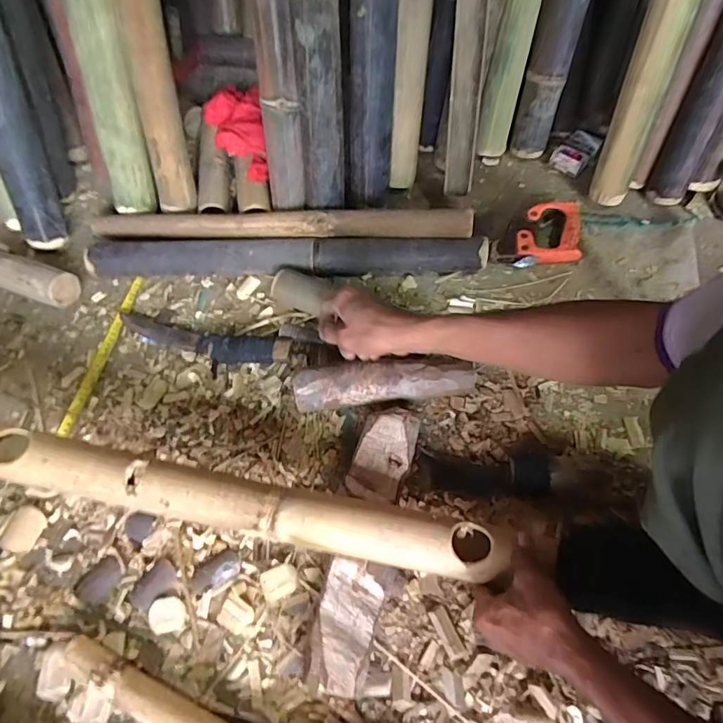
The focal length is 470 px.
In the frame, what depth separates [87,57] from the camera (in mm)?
707

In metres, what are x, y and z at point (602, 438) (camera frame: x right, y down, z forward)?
(0.335, 0.107, 0.627)

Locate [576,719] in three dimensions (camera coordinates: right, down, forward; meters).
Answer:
(0.234, 0.389, 0.481)

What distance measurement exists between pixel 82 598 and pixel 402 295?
605mm

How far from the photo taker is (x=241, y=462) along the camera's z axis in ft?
2.13

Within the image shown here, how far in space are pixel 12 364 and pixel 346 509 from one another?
23.76 inches

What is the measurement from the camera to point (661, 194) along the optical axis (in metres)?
0.80

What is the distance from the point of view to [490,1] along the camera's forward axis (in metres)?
0.68

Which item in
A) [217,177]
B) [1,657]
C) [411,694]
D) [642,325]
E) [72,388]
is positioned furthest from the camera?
[217,177]

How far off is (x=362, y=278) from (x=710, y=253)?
22.67 inches

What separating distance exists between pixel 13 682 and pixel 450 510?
558 mm

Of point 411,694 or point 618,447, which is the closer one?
point 411,694

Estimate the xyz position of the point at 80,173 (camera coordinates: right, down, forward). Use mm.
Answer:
(-526, -351, 917)

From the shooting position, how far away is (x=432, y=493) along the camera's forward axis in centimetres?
61.0

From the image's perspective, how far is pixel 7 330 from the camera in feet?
2.57

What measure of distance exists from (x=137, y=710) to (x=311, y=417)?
0.38 m

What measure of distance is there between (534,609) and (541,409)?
31.3cm

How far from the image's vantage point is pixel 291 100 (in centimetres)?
70.2

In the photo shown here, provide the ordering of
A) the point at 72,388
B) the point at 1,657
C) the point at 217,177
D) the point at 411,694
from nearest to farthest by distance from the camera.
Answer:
the point at 411,694 → the point at 1,657 → the point at 72,388 → the point at 217,177

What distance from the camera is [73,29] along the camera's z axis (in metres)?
0.69

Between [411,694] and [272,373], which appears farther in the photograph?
[272,373]

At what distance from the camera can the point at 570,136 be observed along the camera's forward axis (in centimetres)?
87.7

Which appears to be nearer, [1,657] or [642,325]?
[642,325]
